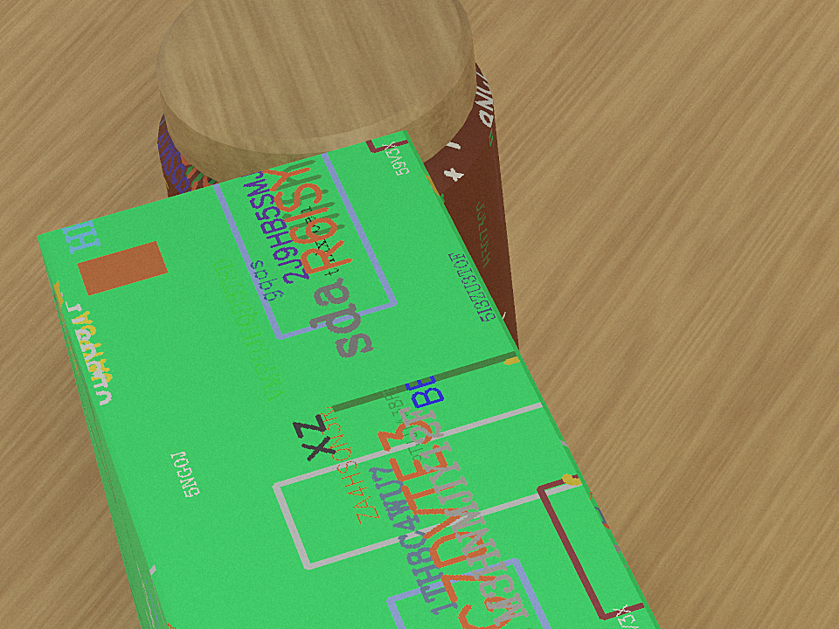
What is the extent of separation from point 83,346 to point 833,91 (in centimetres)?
38.4

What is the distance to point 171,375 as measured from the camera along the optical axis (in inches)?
15.36

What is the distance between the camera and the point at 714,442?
2.144ft

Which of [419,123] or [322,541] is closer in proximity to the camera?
[322,541]

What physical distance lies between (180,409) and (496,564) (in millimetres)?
54

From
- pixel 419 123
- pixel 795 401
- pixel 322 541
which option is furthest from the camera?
pixel 795 401

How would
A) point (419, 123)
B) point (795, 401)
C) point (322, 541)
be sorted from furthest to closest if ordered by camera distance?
point (795, 401) → point (419, 123) → point (322, 541)

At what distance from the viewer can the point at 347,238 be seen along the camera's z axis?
1.335ft

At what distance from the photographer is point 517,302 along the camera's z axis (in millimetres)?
694

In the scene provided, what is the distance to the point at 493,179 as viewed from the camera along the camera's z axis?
546mm

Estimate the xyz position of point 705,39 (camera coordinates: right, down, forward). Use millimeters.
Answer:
(79, -76, 761)

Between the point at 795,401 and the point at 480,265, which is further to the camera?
the point at 795,401

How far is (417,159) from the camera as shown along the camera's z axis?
41.8 centimetres

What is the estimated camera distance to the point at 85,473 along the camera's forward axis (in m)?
0.667

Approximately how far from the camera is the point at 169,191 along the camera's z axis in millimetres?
543

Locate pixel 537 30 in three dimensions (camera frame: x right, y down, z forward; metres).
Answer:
(0.033, -0.079, 0.772)

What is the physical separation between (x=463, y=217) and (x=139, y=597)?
12.8 centimetres

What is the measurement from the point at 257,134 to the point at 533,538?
0.171 meters

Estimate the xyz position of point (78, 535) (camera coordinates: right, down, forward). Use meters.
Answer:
(-0.080, 0.052, 0.653)

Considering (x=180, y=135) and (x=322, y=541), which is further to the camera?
(x=180, y=135)

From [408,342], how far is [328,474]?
0.087ft

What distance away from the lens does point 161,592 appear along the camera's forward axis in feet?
1.187

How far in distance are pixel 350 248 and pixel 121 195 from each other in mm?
341
